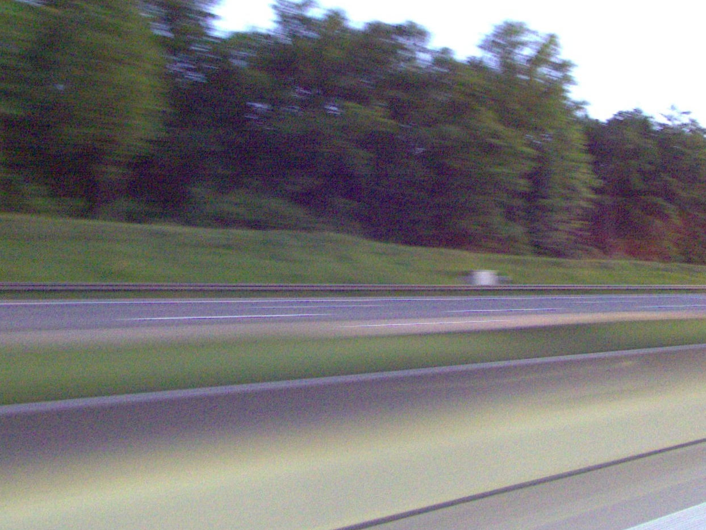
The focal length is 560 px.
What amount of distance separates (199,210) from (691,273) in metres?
49.7

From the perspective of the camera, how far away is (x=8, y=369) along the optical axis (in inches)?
142

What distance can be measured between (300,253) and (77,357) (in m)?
31.5

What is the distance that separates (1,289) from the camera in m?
23.8

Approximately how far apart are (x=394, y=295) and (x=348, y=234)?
42.6 feet

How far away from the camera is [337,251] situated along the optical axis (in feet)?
123

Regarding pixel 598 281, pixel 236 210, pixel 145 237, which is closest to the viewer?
pixel 145 237

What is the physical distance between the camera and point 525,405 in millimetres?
4218

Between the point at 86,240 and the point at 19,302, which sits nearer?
the point at 19,302

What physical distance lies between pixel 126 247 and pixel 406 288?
1618 centimetres

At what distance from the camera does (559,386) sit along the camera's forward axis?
4462mm

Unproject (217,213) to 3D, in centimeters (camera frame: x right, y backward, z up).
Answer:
(-994, -4090, 360)

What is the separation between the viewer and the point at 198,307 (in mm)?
20863

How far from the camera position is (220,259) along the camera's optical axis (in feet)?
105

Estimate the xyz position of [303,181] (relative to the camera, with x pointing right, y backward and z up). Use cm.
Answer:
(-389, -4345, 622)

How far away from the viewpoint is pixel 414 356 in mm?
4030

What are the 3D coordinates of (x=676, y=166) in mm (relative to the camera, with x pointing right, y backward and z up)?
(39248, -68390, 11444)

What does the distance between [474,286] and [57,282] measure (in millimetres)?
24351

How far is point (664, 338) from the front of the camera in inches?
223

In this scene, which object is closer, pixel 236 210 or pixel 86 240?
pixel 86 240

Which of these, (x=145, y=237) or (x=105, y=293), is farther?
(x=145, y=237)

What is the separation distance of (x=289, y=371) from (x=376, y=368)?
65 cm

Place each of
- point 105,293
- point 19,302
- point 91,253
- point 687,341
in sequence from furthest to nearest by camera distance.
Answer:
point 91,253
point 105,293
point 19,302
point 687,341
